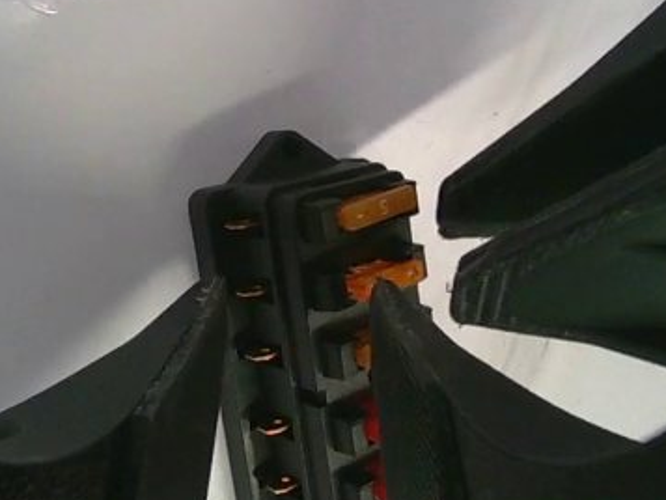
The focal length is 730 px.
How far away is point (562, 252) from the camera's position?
135mm

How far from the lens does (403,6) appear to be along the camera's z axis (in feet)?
0.664

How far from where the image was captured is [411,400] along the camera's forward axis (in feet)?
0.333

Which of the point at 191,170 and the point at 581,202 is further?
the point at 191,170

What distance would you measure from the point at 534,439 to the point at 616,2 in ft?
0.815

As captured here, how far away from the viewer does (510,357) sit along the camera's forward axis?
0.250 metres

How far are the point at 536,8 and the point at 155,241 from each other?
0.158 meters

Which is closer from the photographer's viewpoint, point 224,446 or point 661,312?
point 661,312

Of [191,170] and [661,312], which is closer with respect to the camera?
[661,312]

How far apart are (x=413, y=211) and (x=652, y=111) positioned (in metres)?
0.053

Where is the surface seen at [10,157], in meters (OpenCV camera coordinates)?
(-0.063, -0.018, 0.137)

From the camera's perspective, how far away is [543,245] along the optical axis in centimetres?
13.6

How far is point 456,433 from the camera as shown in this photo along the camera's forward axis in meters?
0.083

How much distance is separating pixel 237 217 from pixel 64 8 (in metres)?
0.055

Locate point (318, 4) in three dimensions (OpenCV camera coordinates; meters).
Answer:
(-0.004, -0.063, 0.182)

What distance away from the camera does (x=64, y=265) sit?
0.147m

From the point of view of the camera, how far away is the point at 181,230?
163 millimetres

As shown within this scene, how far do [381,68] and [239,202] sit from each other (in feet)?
0.222

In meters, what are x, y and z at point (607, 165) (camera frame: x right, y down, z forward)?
(0.058, -0.018, 0.157)

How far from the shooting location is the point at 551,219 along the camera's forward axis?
0.137 meters

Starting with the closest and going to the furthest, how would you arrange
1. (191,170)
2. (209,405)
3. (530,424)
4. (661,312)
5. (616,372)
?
(530,424)
(209,405)
(661,312)
(191,170)
(616,372)

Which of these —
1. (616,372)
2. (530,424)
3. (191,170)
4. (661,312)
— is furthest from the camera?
(616,372)

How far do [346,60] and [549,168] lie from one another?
6.2 centimetres
